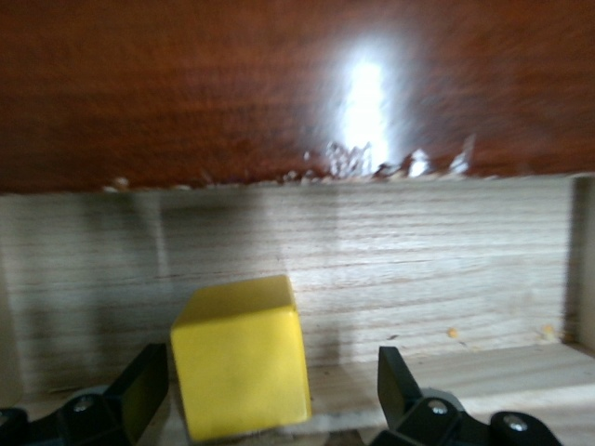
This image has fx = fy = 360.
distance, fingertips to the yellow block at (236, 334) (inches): 1.3
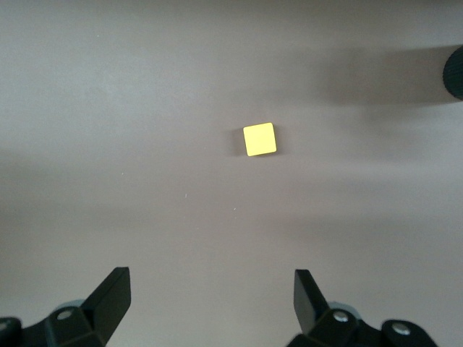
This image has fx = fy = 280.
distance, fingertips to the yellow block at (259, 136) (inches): 13.4
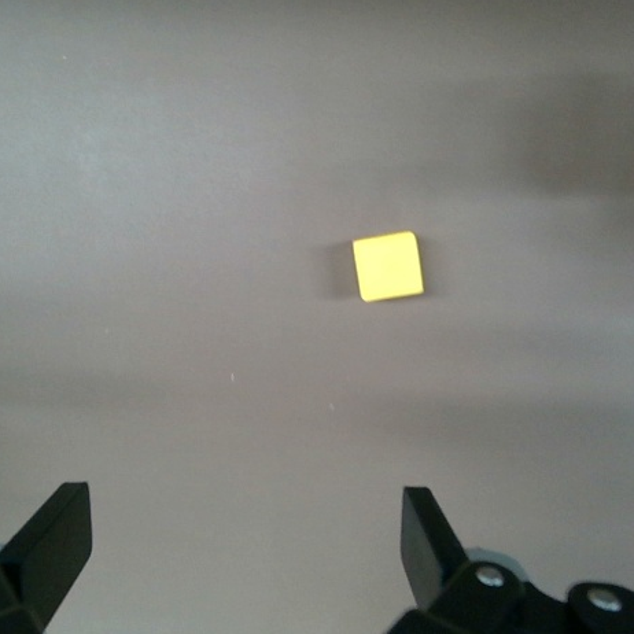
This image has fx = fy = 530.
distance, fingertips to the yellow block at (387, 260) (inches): 11.8
